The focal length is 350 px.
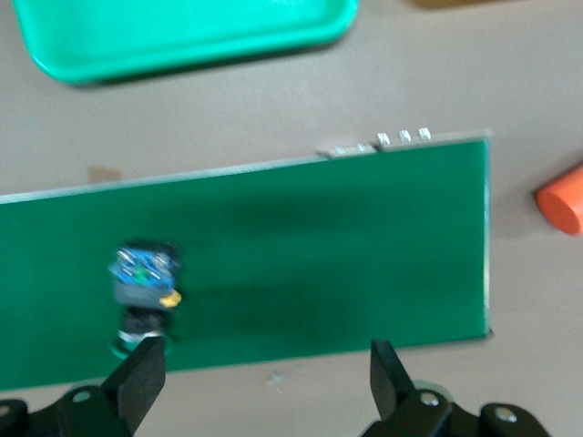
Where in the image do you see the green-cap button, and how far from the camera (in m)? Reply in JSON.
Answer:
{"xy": [141, 287], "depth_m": 0.248}

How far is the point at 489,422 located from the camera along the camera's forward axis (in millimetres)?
93

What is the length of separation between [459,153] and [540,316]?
21.5cm

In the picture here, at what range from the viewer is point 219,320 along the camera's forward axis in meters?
0.261

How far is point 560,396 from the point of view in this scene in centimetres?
36.1

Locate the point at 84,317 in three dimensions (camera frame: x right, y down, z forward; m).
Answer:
(-0.156, 0.072, 0.260)

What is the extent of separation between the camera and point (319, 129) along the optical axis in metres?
0.303

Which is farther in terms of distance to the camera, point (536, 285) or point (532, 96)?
point (536, 285)

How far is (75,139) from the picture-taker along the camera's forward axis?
0.305 meters

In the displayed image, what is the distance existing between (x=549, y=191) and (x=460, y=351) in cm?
17.3

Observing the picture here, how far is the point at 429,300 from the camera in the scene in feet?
0.858

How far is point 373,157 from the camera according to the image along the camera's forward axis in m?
0.239

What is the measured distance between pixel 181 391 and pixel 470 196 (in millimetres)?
329

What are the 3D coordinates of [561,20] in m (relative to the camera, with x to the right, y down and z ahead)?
(0.216, -0.162, 0.284)

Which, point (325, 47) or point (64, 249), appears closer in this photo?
point (64, 249)

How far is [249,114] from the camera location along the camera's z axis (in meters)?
0.300

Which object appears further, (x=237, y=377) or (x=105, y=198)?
(x=237, y=377)
